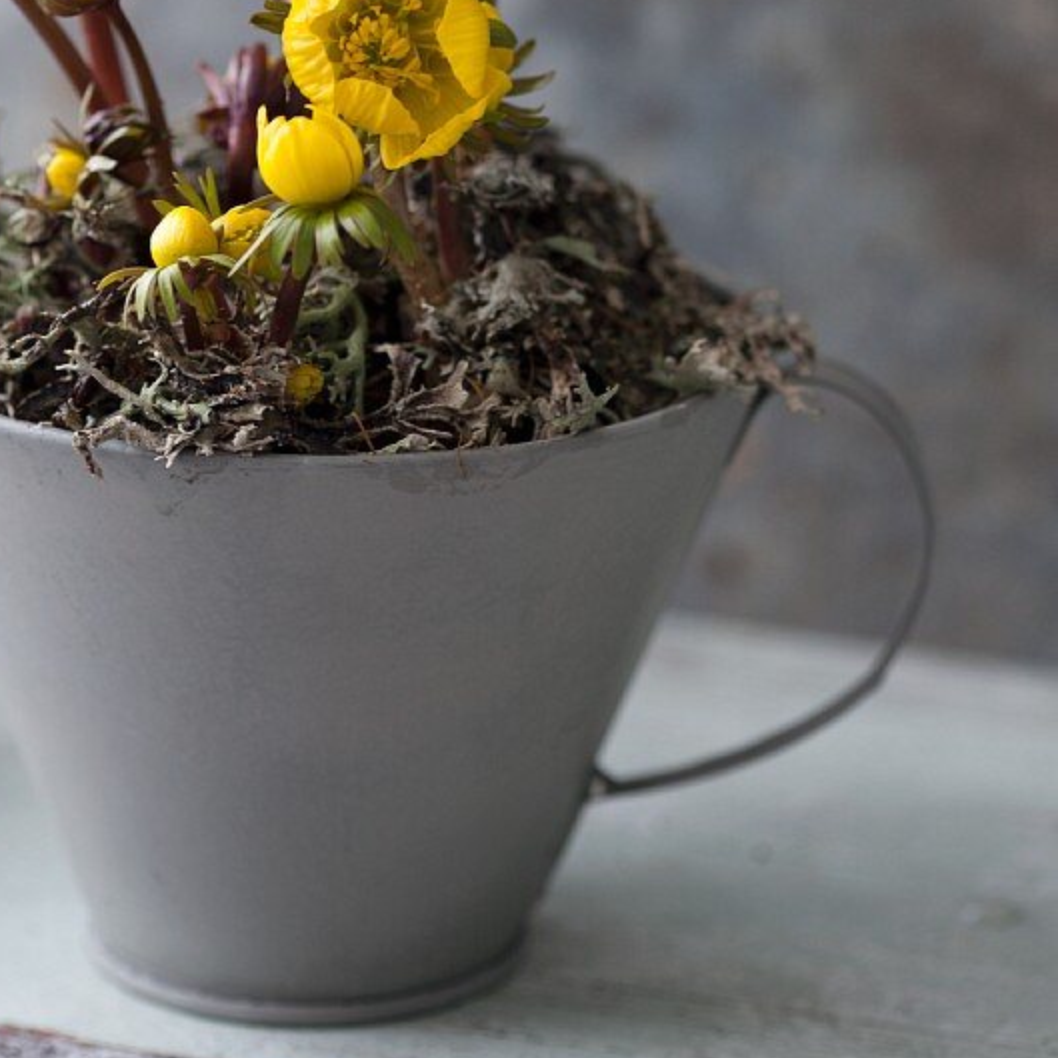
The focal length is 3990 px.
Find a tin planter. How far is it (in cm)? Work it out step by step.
Location: (321, 683)
Edges: (5, 701), (895, 649)
Apparent size = sqrt((895 - 5)**2 + (701 - 649)**2) = 892 px
Real size ~ 10.0 cm
Depth = focal length * real size / apparent size = 3990 * 10.0 / 892 = 44.7 cm
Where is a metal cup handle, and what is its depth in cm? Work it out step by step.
Location: (895, 637)
Edges: (691, 783), (911, 431)
Apparent size = sqrt((911 - 691)**2 + (783 - 431)**2) = 415 px
Real size ~ 5.0 cm
Depth = focal length * real size / apparent size = 3990 * 5.0 / 415 = 48.1 cm
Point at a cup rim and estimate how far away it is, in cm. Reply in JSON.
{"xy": [319, 461], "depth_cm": 42.8}
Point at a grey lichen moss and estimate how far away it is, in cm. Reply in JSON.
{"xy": [367, 339], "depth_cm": 45.2}
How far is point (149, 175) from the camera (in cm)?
46.0
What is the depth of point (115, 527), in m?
0.437
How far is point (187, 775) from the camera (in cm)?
45.1
